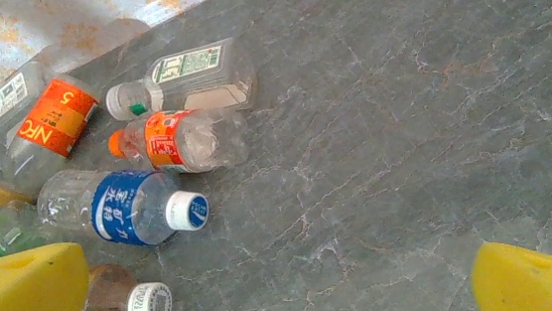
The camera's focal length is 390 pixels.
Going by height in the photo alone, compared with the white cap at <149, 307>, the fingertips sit higher.
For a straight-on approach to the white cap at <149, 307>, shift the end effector 0.09m to the left and 0.17m down.
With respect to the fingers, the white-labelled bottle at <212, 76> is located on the left.
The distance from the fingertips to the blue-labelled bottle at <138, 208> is 0.24m.
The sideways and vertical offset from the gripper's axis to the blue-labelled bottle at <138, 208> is 0.11m to the left and 0.13m down.
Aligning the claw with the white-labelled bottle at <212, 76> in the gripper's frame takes 0.06m to the left and 0.05m down.
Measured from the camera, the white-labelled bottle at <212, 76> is 0.36m away.
